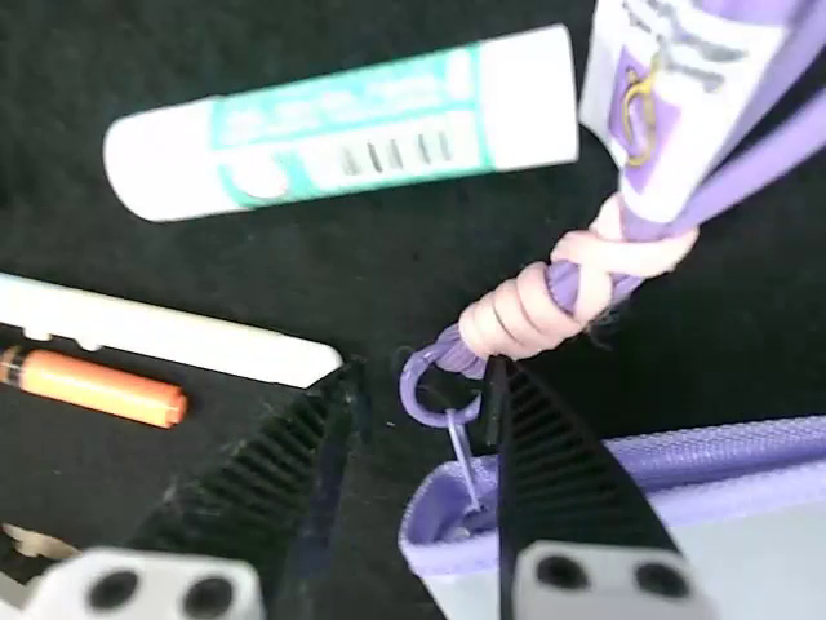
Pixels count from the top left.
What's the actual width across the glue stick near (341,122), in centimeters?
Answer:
2.0 cm.
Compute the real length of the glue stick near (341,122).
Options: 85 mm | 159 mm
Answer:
85 mm
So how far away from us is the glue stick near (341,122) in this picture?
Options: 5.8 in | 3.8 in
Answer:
3.8 in
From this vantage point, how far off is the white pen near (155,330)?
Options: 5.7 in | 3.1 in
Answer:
5.7 in
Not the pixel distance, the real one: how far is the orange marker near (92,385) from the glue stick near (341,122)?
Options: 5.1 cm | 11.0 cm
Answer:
11.0 cm
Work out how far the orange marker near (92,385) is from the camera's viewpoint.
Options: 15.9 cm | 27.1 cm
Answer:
15.9 cm
